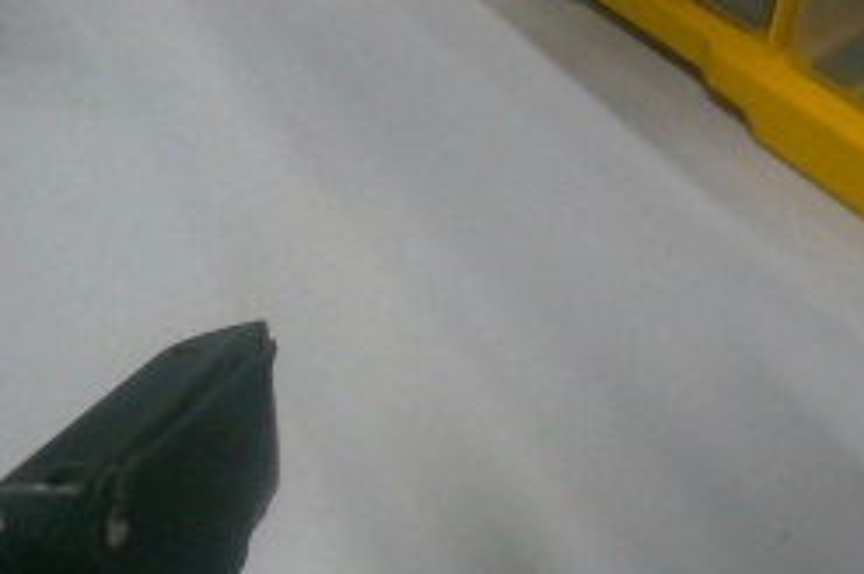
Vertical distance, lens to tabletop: 7.1in
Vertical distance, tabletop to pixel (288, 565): 0.0in
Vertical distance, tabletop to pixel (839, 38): 1.6in
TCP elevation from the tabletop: 3.3in
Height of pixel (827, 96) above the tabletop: 1.0in
